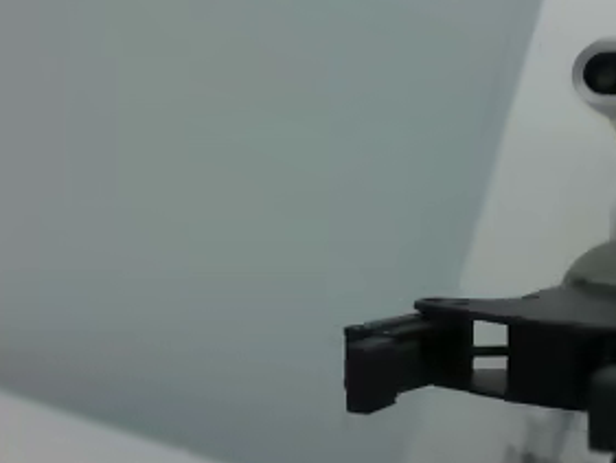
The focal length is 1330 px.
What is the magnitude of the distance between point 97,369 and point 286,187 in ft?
0.59

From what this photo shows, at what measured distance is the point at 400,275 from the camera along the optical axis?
0.92 meters

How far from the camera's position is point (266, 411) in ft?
3.03

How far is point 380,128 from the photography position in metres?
0.91

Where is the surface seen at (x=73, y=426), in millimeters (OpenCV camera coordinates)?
(-144, 121, 819)

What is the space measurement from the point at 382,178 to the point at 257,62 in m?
0.12

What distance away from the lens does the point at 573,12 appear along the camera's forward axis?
8.441ft

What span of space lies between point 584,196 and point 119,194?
5.980 ft

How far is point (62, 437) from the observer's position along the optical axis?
31.00 inches

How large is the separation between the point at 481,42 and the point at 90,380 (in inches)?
13.78

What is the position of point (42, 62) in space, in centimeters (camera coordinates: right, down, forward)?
(-17.9, -11.4, 88.7)

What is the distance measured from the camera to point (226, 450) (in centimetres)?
92.6

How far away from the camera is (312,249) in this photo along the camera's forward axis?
0.91m

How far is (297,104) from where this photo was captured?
0.90m

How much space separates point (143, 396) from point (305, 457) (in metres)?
0.12

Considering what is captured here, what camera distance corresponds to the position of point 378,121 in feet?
2.97

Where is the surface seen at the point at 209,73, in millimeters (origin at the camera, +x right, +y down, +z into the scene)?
(-66, -107, 894)

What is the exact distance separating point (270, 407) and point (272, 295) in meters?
0.08
